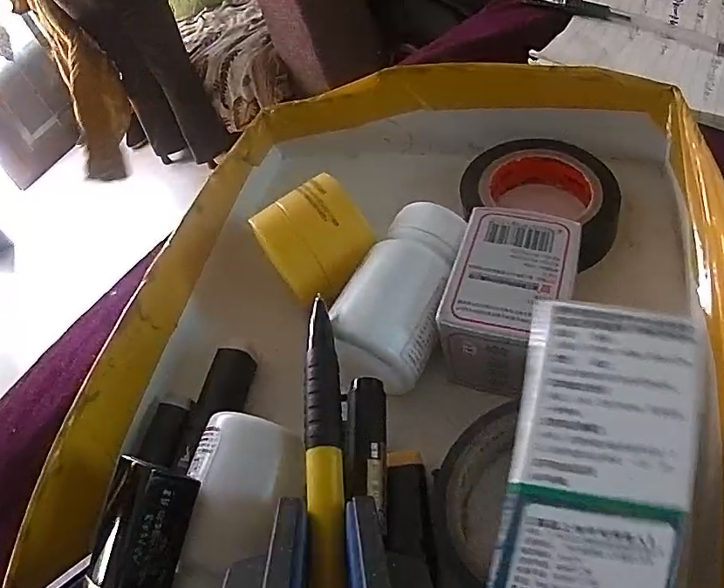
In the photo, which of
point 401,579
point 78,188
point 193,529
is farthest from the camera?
point 78,188

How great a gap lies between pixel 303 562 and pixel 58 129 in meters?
3.061

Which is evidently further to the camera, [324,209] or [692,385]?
[324,209]

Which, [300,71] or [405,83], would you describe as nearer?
[405,83]

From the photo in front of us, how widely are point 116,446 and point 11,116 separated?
9.560 feet

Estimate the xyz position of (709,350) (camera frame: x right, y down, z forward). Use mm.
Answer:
(102, 13, 133)

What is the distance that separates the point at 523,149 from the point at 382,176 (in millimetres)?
62

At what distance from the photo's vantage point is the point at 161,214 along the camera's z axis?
1746mm

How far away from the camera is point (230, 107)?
61.82 inches

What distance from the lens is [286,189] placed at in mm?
238

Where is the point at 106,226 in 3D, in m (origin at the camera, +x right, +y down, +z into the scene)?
(-0.947, -0.279, 1.849)

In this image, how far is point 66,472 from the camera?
142mm

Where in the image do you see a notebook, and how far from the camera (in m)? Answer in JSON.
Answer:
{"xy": [640, 58], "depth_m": 0.255}

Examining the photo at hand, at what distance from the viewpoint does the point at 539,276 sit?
0.144 m

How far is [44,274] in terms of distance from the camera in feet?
5.967

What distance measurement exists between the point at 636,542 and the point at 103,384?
0.158 m

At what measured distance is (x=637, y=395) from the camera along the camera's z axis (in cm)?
9.7

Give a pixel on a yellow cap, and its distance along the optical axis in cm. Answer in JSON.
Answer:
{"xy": [312, 231], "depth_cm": 17.7}

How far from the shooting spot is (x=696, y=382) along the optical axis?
96 mm
